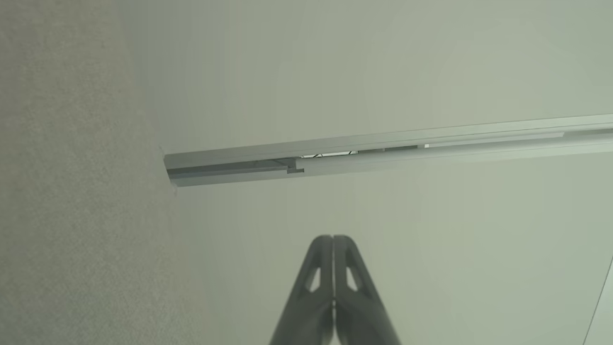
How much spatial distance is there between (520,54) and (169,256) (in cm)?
59.9

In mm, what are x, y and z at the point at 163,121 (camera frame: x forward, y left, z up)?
(638, 249, 89)

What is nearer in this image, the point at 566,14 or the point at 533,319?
the point at 566,14

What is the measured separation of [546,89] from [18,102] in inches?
27.17

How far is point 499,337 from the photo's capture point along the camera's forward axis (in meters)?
0.814

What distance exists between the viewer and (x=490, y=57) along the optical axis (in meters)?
0.563

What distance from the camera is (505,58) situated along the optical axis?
56.3 cm

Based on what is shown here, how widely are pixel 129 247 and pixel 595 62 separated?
73.2cm

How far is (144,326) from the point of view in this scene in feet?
0.926

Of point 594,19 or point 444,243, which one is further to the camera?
point 444,243

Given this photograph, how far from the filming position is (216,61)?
0.598 metres

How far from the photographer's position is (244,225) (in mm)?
714

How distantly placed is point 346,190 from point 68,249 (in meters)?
0.510

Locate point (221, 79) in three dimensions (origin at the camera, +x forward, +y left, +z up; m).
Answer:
(0.608, 0.141, 0.155)

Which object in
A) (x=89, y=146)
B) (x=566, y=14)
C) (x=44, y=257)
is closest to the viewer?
(x=44, y=257)

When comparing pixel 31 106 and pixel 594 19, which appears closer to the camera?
pixel 31 106

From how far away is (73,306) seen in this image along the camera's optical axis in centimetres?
21.0

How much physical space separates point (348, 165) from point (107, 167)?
1.467 feet

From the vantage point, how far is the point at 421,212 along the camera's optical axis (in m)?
0.686

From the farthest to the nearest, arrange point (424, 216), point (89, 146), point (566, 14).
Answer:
point (424, 216)
point (566, 14)
point (89, 146)

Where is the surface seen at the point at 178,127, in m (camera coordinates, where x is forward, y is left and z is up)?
(0.643, 0.226, 0.079)

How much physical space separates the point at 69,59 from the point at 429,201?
0.602 m

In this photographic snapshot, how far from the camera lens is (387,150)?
641mm
